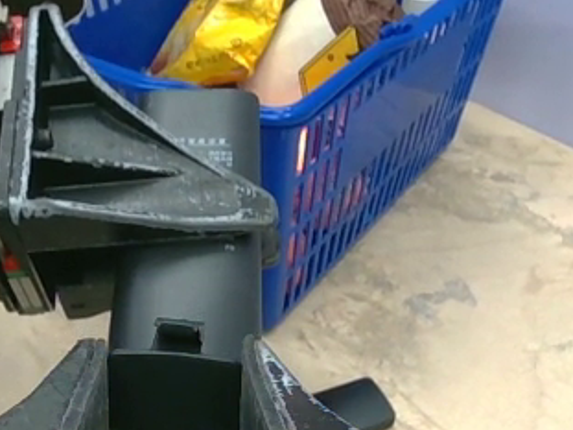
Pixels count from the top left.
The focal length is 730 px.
Q1. From where the camera stands, is the spot at 234,277 or the spot at 317,322 closer? Format: JSON
A1. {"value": "spot at 234,277"}

Q2. farther from camera: the spot at 417,48 than the spot at 400,181? Format: JSON
A2. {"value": false}

Q3. How far is the spot at 417,48 away from the spot at 234,277 in centimeters? Format: JSON
A3. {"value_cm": 32.2}

Q4. Depth to the spot at 266,303, please. (in centimeters) Format: JSON
A4. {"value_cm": 50.9}

Q5. In this picture, how far from the camera is the spot at 260,61 in centimeters? Format: JSON
A5. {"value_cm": 57.5}

